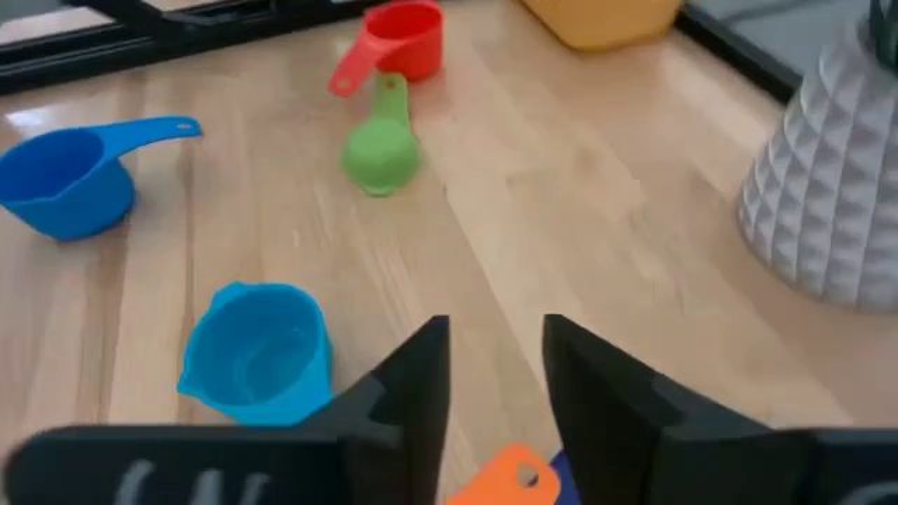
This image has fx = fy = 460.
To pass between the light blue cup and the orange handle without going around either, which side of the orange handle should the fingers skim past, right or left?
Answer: left
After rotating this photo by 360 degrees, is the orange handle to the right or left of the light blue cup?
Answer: right
